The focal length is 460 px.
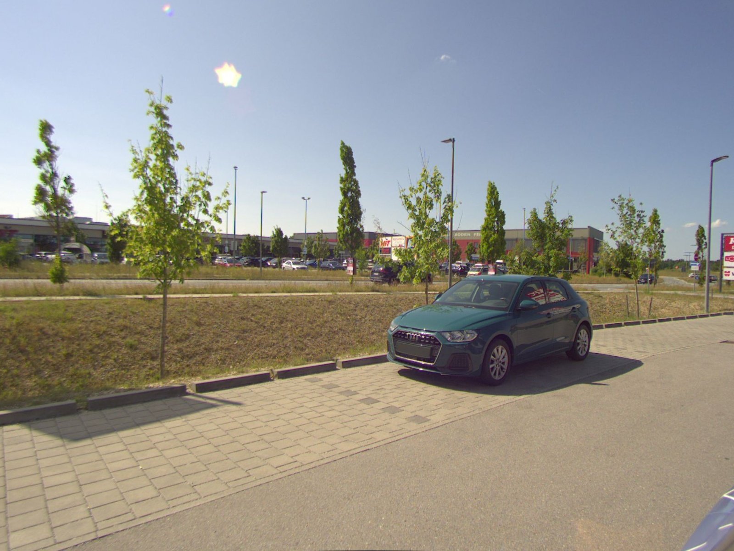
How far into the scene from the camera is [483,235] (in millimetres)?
29135

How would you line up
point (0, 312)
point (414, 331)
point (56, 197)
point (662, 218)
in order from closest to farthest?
point (414, 331) → point (0, 312) → point (56, 197) → point (662, 218)

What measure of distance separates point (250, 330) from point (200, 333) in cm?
148

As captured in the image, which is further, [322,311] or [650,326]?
[322,311]

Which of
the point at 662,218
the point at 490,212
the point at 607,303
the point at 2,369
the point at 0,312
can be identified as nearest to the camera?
the point at 2,369

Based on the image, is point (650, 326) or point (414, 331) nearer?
point (414, 331)

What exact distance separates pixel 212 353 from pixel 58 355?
10.8 feet

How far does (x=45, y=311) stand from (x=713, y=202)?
74.4 feet

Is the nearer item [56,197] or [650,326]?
[650,326]

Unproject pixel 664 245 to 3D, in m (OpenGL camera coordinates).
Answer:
(26.63, 2.58, -40.42)

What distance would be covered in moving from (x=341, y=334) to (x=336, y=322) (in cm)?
82

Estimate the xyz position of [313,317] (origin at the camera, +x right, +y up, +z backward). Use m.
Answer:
(-1.80, -1.36, -15.26)

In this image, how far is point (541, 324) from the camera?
22.1 ft

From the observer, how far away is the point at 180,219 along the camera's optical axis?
9.58 m

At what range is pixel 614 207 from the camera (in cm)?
2268

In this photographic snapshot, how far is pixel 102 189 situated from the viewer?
909 centimetres

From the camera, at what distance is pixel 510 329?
615cm

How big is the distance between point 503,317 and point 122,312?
1009 centimetres

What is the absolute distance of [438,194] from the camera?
14.1 metres

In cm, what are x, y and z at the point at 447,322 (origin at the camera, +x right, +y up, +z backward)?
(106, -60, -600)

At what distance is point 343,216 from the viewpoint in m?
23.0

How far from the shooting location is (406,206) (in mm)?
14021

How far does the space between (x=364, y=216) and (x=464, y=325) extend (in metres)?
18.1
